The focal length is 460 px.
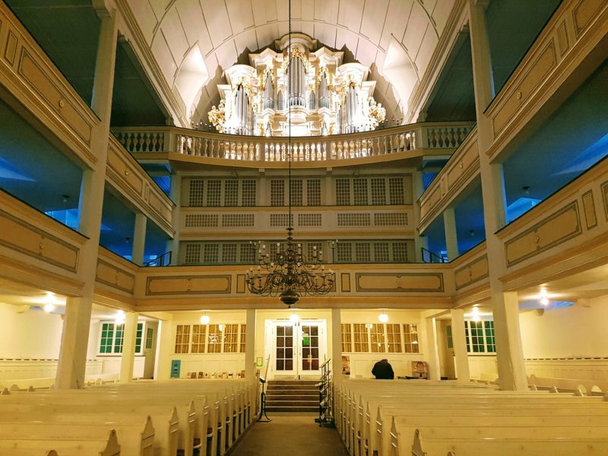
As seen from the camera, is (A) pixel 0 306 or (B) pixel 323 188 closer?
(A) pixel 0 306

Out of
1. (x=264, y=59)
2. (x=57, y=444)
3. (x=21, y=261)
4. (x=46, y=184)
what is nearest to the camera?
(x=57, y=444)

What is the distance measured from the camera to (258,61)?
1850 cm

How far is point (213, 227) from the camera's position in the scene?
14.8 m

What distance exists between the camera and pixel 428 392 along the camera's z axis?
6641mm

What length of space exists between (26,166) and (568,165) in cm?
1167

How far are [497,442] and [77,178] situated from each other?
1024 centimetres

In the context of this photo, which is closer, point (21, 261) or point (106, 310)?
point (21, 261)

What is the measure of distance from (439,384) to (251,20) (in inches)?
566

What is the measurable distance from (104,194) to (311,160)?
6417mm

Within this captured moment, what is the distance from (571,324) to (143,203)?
11188mm

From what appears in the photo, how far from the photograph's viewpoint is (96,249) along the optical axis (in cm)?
938

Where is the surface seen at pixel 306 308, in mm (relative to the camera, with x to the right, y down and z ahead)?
(69, 2080, 11984)

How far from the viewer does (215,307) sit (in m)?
11.9

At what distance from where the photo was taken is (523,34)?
10766 mm

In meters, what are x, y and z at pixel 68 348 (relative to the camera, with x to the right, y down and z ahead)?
(-4.34, 2.23, 8.53)

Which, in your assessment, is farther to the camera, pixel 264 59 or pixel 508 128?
pixel 264 59

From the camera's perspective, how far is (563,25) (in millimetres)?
6512

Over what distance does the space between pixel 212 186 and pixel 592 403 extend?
491 inches

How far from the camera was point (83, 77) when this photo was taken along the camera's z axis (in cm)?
1284

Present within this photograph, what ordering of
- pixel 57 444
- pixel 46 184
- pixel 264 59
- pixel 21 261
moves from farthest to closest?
pixel 264 59, pixel 46 184, pixel 21 261, pixel 57 444

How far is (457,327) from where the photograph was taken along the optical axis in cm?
1158

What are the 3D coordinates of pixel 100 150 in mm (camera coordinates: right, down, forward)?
(-4226, -1619, 9602)
